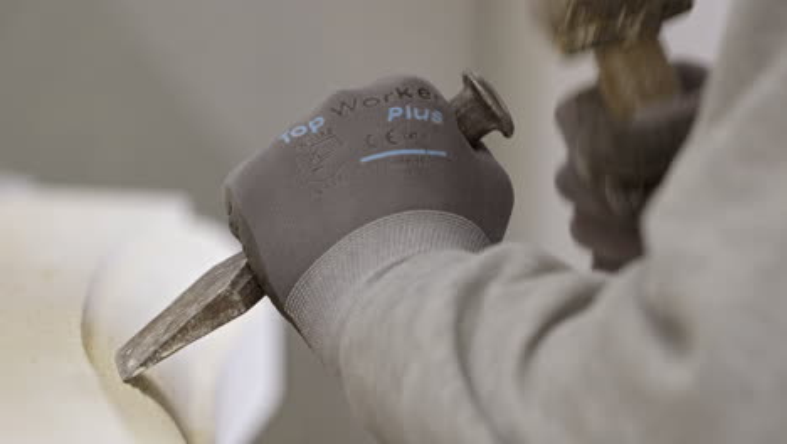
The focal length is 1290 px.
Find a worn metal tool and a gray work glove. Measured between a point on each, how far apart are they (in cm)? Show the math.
Worn metal tool: at (242, 281), depth: about 58.1 cm
Gray work glove: at (364, 195), depth: about 54.6 cm
Difference in the image plane: about 6.7 cm
Depth difference = 58.1 - 54.6 = 3.5 cm
Distance = sqrt(difference in the image plane^2 + depth difference^2) = sqrt(6.7^2 + 3.5^2) = 7.6 cm
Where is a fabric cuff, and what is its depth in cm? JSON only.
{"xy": [365, 264], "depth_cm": 51.5}
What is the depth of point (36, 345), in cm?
65.8
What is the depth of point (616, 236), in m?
0.474
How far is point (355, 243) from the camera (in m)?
0.530
